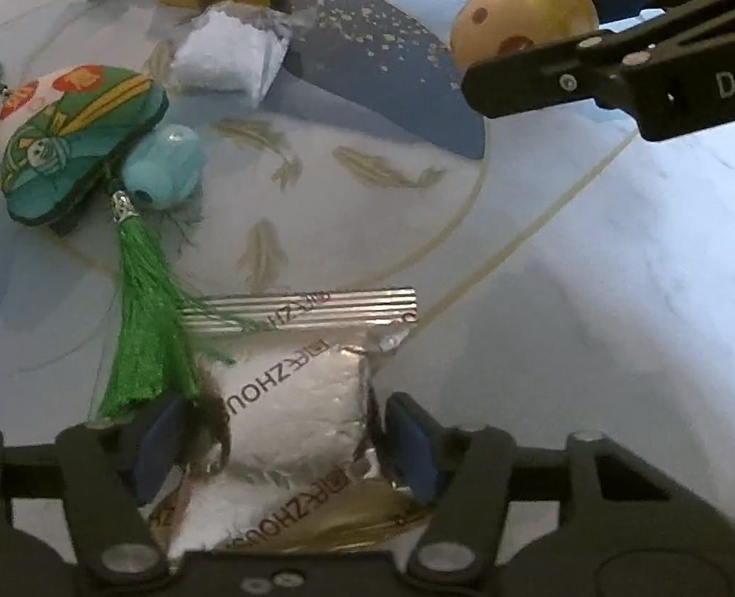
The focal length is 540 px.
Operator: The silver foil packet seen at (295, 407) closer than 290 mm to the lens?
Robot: yes
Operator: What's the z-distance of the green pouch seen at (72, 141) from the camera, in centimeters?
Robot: Close to 17.3 cm.
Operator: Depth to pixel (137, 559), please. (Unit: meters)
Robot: 0.057 m, roughly.
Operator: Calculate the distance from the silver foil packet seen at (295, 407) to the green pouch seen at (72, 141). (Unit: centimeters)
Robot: My estimate is 13.1 cm.
